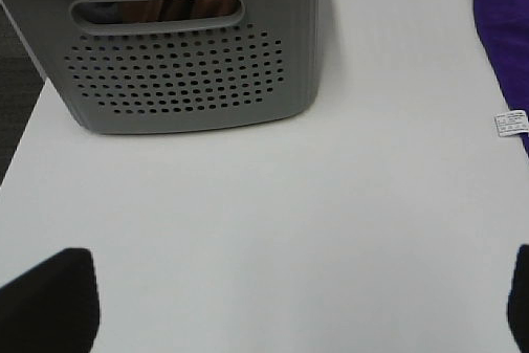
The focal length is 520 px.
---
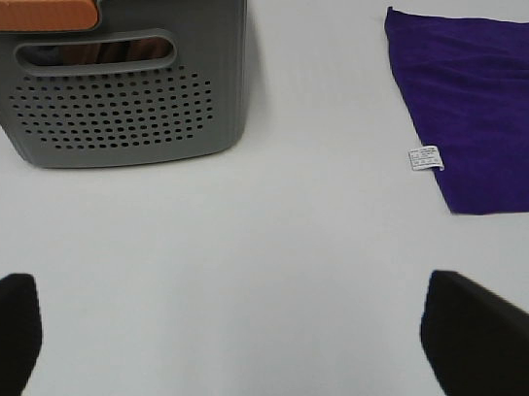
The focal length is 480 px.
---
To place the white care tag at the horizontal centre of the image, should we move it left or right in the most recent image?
Left.

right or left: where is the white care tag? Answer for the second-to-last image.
Right.

